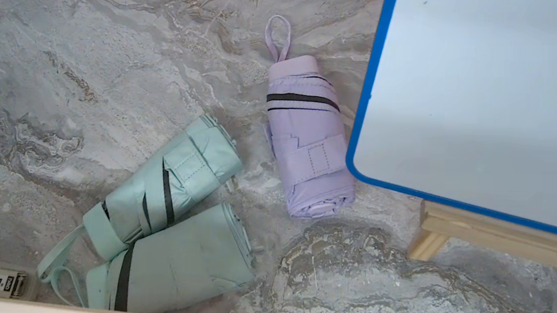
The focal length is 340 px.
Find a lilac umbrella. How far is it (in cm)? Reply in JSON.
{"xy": [306, 140], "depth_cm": 32.5}
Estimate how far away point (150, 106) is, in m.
0.414
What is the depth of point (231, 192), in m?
0.360
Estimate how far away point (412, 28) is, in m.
0.184
